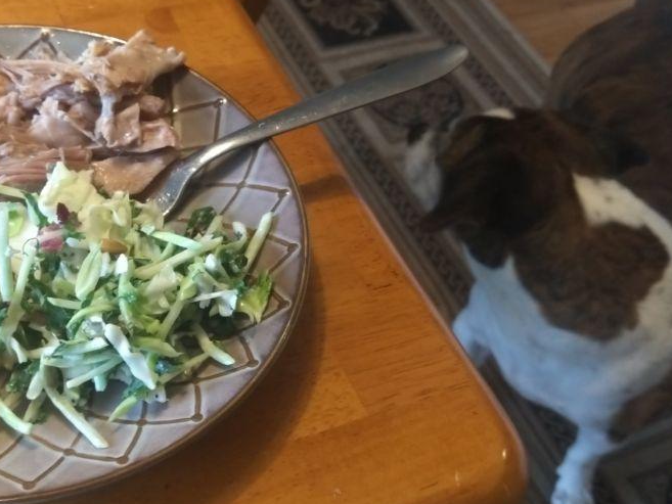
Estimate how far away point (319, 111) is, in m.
0.63
